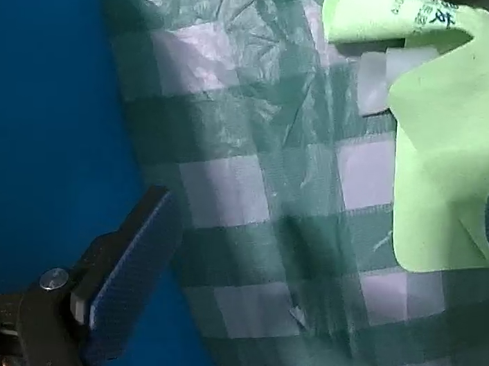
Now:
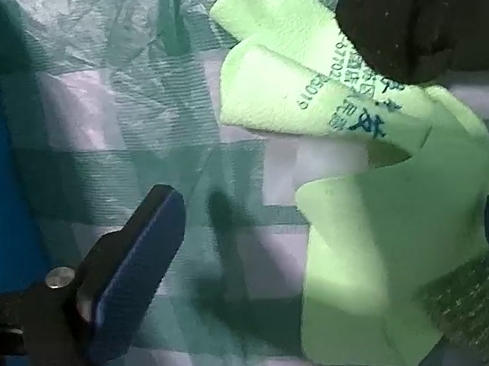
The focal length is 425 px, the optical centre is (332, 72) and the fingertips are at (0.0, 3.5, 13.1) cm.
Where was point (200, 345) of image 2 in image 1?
[298, 271]
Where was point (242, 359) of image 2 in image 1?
[336, 282]
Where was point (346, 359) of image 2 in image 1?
[432, 265]
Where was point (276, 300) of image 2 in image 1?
[369, 210]
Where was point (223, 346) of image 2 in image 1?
[319, 271]
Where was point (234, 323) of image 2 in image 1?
[331, 240]
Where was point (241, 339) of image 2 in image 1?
[336, 260]
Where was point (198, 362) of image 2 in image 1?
[296, 291]
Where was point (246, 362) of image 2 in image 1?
[340, 285]
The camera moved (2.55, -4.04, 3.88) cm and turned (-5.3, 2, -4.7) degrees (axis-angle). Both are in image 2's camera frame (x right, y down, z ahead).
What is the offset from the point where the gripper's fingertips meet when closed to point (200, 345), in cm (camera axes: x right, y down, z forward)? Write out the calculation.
In image 1: (298, 271)
Lens distortion: too large to triangulate
Depth ~ 13.8 cm
Right of the camera ~ -5.3 cm
Down from the camera ~ 10.9 cm
From the fingertips = (right, down, depth) - fingertips = (-5.3, 10.9, 13.8) - (0.0, 3.5, 13.1) = (-5.3, 7.4, 0.7) cm
Is that point where the fingertips would close? no
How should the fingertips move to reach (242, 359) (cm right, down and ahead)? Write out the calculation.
In image 1: (336, 282)
Lens distortion: too large to triangulate
Depth ~ 13.8 cm
Right of the camera ~ -3.6 cm
Down from the camera ~ 11.4 cm
From the fingertips = (right, down, depth) - fingertips = (-3.6, 11.4, 13.8) - (0.0, 3.5, 13.1) = (-3.6, 7.9, 0.7) cm
Is that point where the fingertips would close? no
